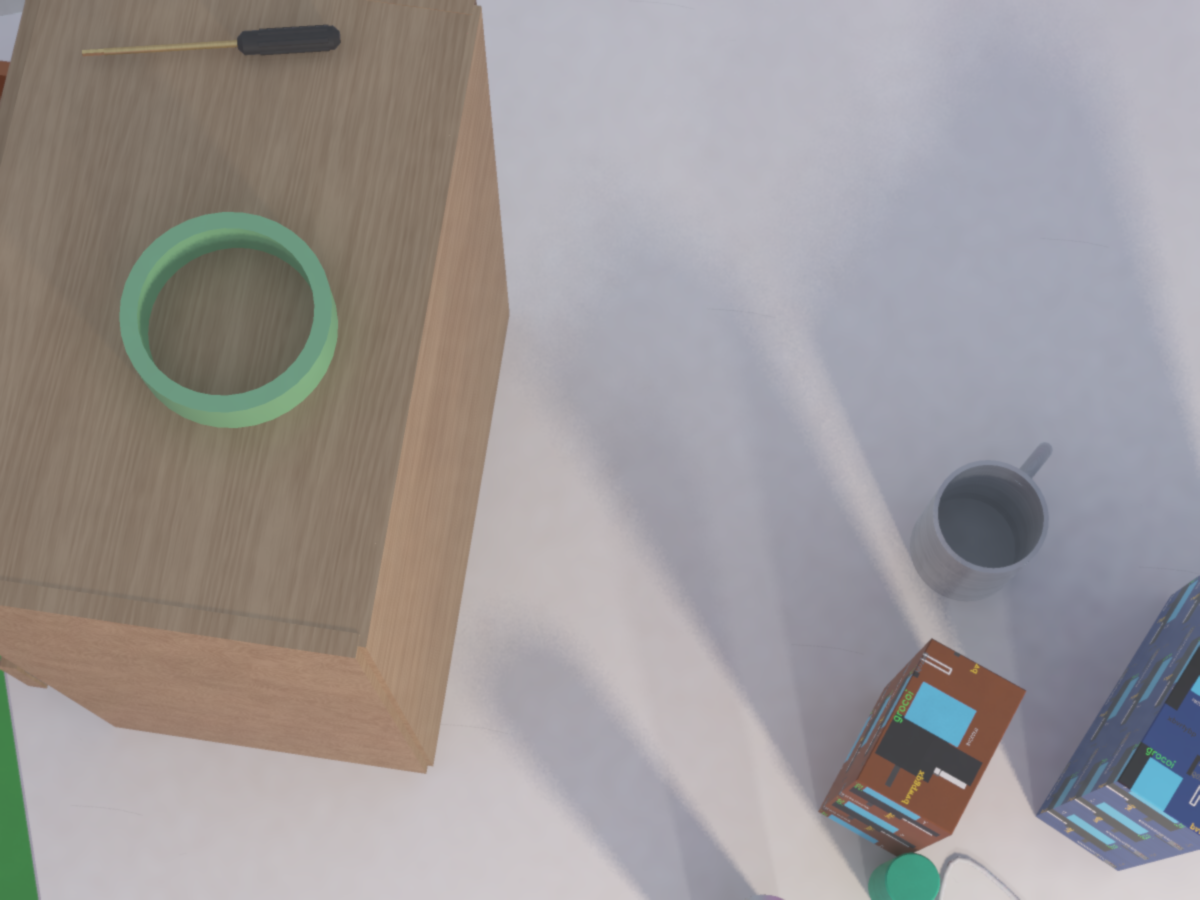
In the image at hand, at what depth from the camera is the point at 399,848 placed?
1278mm

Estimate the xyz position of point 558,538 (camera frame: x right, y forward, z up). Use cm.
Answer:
(-2.7, 133.2, -5.7)

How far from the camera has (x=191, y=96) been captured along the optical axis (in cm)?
93.9

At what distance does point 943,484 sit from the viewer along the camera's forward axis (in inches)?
49.34

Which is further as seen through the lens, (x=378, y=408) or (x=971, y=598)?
(x=971, y=598)

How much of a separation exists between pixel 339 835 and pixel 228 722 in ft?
0.467

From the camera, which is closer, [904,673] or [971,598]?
[904,673]

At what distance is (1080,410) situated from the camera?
53.49 inches

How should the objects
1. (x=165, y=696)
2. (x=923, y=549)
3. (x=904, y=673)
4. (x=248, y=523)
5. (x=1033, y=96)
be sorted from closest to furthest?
1. (x=248, y=523)
2. (x=165, y=696)
3. (x=904, y=673)
4. (x=923, y=549)
5. (x=1033, y=96)

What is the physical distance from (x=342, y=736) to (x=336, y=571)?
0.984 feet

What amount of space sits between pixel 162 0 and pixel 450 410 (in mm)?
258

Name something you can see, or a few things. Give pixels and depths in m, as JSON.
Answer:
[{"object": "mug", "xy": [981, 527], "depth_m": 1.333}, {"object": "box", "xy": [922, 751], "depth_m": 1.118}]

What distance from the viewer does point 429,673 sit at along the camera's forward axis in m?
1.176

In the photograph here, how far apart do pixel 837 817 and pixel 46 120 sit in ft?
2.091

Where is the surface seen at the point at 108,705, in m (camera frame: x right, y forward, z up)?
(-0.282, 1.183, -0.146)

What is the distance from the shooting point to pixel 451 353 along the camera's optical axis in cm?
104.3

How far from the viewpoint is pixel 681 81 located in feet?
4.650

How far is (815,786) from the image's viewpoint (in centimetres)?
129.2
